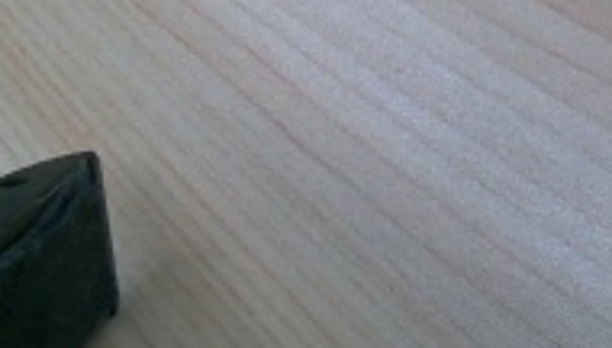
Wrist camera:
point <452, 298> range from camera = 94 millimeters
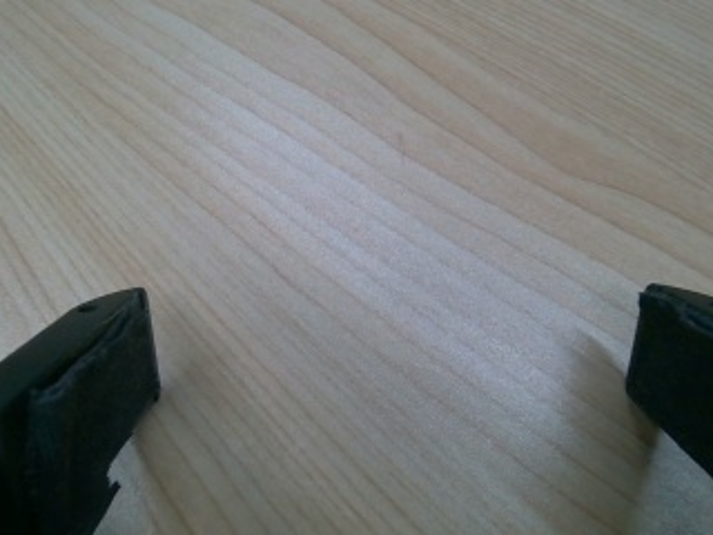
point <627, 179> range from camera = 121 millimeters
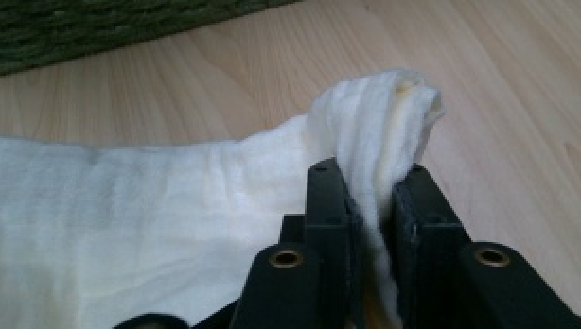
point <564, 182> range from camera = 205 millimeters
